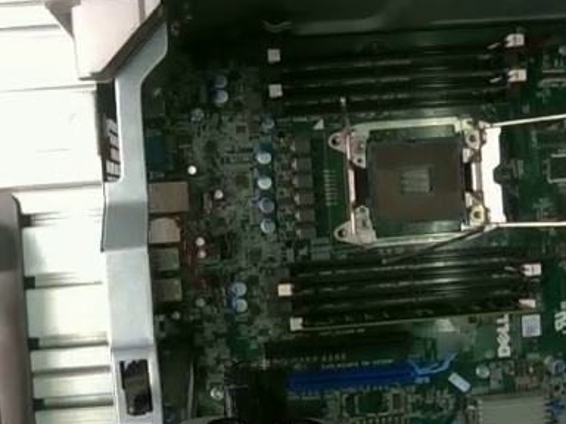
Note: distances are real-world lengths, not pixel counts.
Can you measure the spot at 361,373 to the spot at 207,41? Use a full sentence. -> Between the spot at 361,373 and the spot at 207,41, the distance is 22.1 centimetres.
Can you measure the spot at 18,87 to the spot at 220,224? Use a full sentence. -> Between the spot at 18,87 and the spot at 220,224, the distance is 15.5 centimetres.
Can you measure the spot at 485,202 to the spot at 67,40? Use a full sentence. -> Between the spot at 485,202 and the spot at 67,40, the distance is 27.6 centimetres.
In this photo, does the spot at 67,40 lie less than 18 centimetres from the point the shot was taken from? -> nope
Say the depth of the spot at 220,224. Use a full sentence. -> The z-distance from the camera to the spot at 220,224 is 35.0 centimetres.
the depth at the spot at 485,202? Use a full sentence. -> From the lens, the spot at 485,202 is about 36.1 centimetres away.
